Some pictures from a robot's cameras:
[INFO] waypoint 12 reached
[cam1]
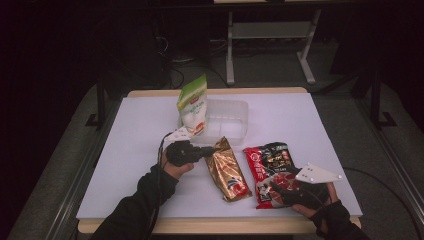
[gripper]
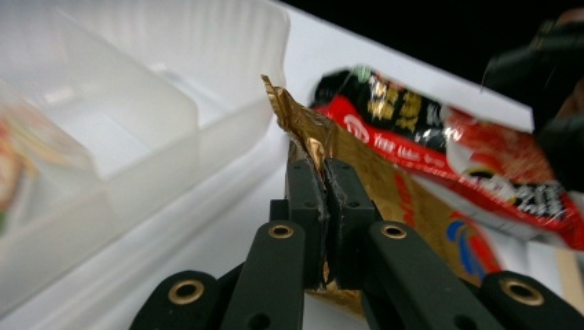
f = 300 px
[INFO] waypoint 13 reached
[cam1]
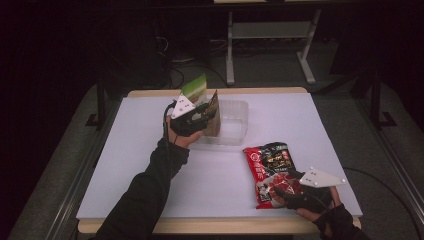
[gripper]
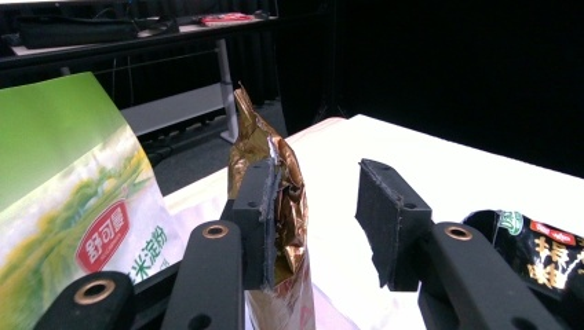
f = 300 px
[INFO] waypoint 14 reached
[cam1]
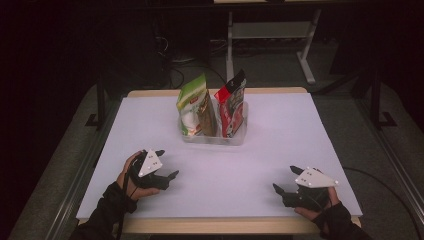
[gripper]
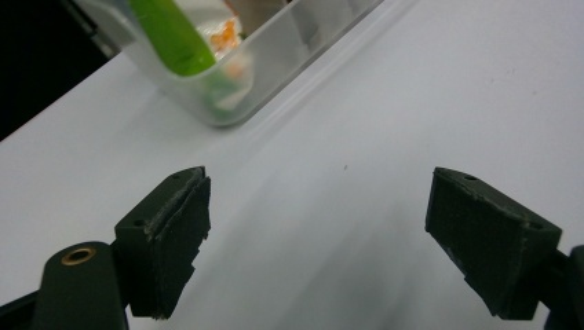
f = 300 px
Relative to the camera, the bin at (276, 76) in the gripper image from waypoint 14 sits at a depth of 20.7 cm.
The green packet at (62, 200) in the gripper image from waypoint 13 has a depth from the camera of 10.2 cm.
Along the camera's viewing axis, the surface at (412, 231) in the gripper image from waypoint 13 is 7.4 cm out.
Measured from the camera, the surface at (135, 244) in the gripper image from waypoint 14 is 6.4 cm away.
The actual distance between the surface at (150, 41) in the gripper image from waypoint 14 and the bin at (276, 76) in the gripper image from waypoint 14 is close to 8.0 cm.
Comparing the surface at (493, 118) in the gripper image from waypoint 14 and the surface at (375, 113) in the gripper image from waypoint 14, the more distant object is the surface at (375, 113) in the gripper image from waypoint 14.
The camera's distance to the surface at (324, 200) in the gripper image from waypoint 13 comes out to 36.4 cm.
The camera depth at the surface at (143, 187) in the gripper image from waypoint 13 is 16.2 cm.
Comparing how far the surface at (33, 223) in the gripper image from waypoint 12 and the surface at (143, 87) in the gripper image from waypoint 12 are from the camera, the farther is the surface at (143, 87) in the gripper image from waypoint 12.
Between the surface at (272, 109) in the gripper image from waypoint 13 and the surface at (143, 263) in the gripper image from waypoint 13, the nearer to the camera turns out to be the surface at (143, 263) in the gripper image from waypoint 13.
